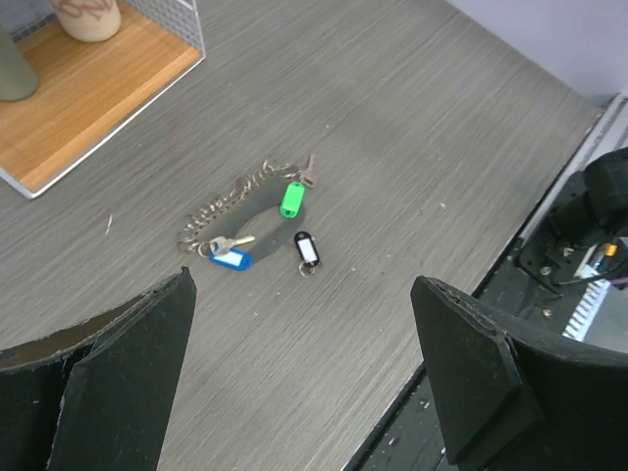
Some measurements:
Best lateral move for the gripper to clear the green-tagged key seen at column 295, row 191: right.
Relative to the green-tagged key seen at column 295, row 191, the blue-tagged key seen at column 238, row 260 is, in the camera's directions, 64 mm left, 83 mm down and 38 mm back.
